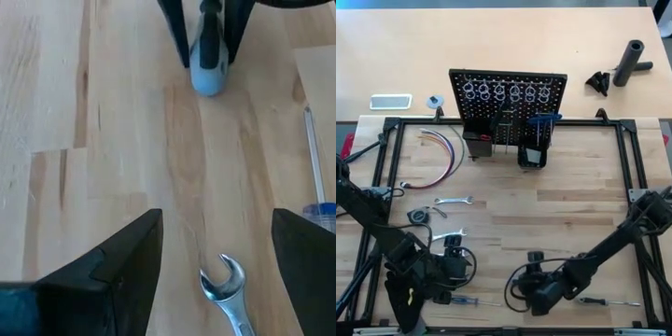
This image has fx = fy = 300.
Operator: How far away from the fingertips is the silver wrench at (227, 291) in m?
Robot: 0.102
